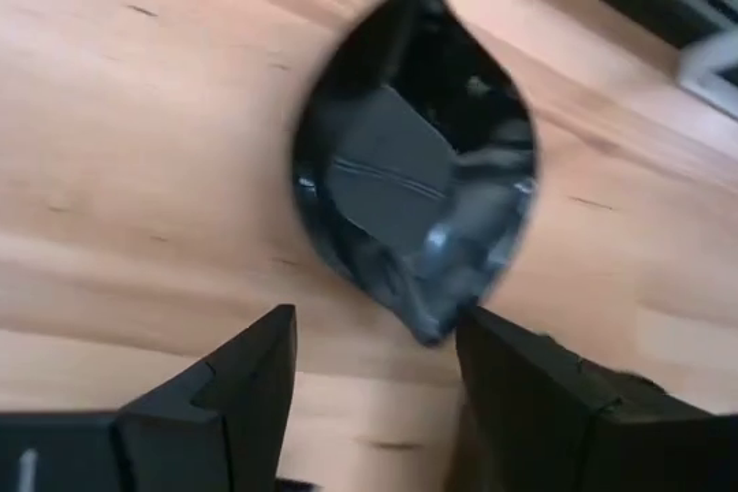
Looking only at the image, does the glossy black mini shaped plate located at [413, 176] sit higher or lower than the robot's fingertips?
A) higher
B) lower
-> A) higher
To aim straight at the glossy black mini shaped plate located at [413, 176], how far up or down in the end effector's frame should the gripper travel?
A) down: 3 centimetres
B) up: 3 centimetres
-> B) up: 3 centimetres
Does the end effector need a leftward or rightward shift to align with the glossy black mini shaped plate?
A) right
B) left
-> A) right
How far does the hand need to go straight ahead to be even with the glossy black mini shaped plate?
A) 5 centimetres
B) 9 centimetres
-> A) 5 centimetres
